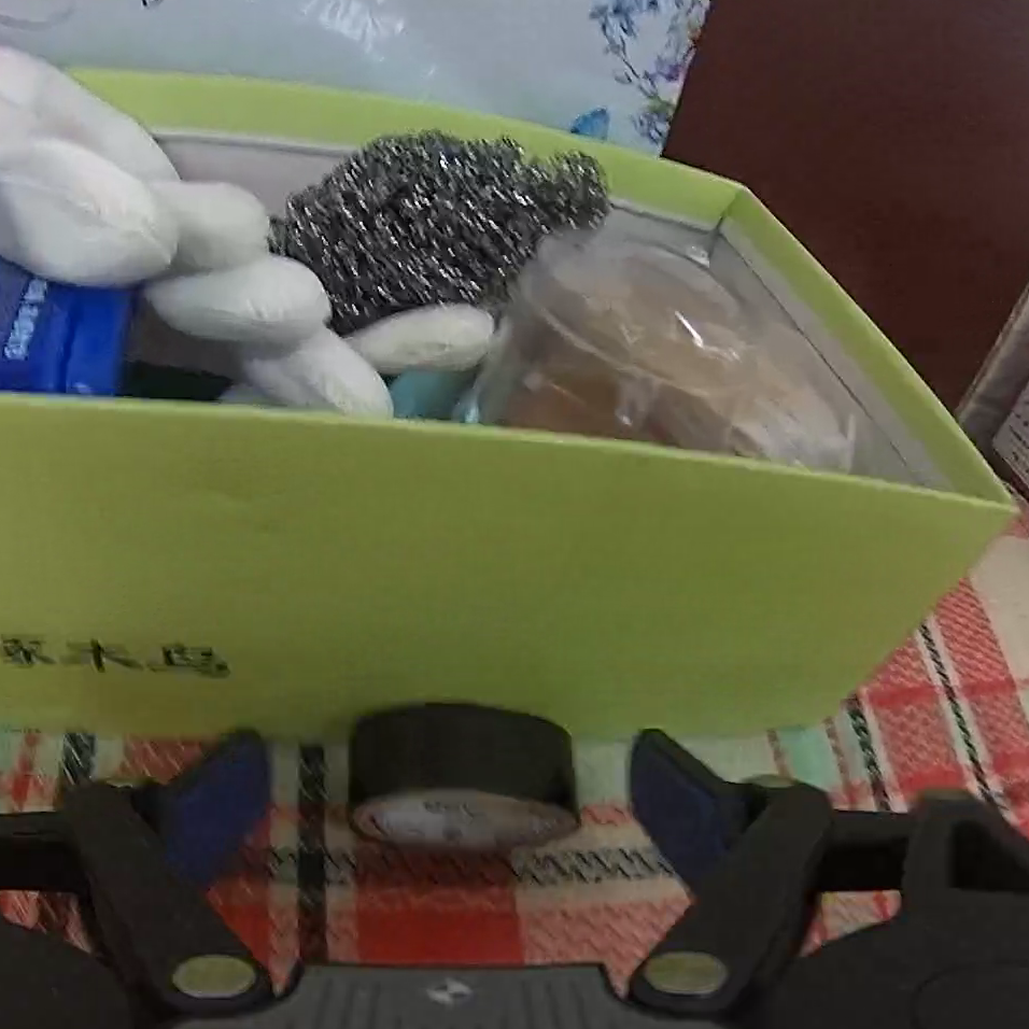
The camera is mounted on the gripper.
Operator: Suppose I mirror this picture across its horizontal axis. Would the lime-green box at (353, 575) then appear on the left or right?
Robot: left
Operator: Want the lime-green box at (353, 575) farther from the image centre? Push it from which side, right or left?
Robot: right
Operator: In pixel coordinates where y counts downward from the top row, which of the steel wool ball or the black tape roll has the larger y value?
Robot: the black tape roll
